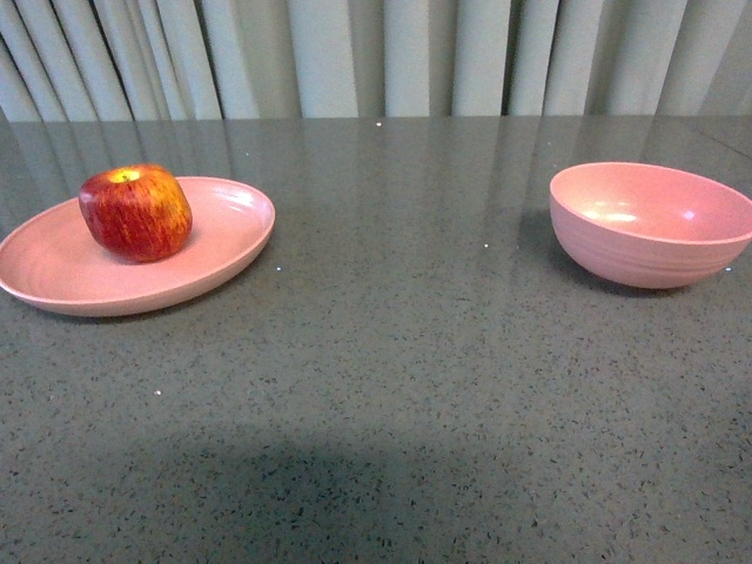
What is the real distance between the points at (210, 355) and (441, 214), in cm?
24.9
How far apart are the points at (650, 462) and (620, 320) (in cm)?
10.9
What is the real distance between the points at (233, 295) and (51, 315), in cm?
11.9
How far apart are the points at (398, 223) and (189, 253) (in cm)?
18.0
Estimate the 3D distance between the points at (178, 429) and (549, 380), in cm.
20.1
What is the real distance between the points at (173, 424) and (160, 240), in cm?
15.0
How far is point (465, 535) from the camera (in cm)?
18.7
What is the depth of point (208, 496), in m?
0.202
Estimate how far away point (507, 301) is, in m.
0.318
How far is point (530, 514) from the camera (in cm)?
19.4
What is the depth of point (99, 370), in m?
0.265
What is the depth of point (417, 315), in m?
0.305
